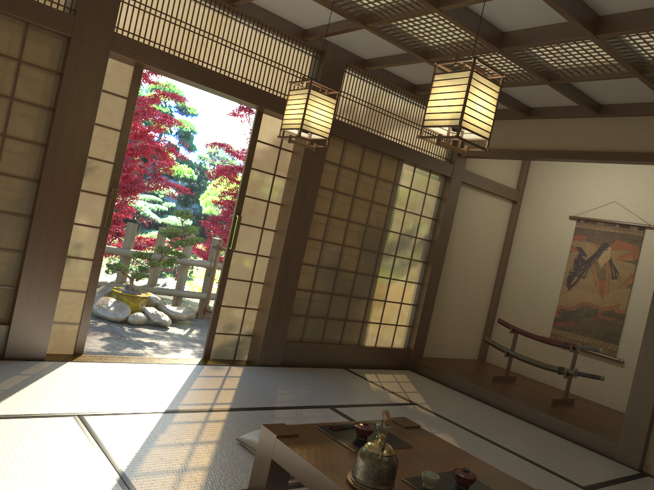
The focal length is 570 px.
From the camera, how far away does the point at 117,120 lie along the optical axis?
4252mm

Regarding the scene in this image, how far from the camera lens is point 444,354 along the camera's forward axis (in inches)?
271

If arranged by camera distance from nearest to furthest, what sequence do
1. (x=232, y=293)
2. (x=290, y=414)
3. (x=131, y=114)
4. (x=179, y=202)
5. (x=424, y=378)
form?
(x=290, y=414) → (x=131, y=114) → (x=232, y=293) → (x=424, y=378) → (x=179, y=202)

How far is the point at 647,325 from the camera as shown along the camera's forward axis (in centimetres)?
458

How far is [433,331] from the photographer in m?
6.69

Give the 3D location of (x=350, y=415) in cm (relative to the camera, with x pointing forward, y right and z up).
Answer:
(426, 18, -128)

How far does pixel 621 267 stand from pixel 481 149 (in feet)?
14.8

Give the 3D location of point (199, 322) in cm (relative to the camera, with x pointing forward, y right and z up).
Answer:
(700, -157, -96)

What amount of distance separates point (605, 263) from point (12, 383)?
5.82 m

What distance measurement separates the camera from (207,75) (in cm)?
442

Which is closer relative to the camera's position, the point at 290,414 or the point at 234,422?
the point at 234,422

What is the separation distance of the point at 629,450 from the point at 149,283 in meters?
5.59

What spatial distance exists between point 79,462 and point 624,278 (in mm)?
5635

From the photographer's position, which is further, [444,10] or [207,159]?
[207,159]

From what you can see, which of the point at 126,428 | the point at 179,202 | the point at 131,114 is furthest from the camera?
the point at 179,202

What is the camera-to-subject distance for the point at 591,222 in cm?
651

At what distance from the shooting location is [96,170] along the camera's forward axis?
4.21 meters

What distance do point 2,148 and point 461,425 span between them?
13.0 ft

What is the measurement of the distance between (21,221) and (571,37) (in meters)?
3.89

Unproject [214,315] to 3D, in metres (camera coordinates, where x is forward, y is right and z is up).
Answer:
(4.99, -0.99, -0.62)

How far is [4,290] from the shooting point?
12.6 ft

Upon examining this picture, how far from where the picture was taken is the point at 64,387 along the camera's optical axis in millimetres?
3551

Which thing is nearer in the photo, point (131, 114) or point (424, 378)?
point (131, 114)
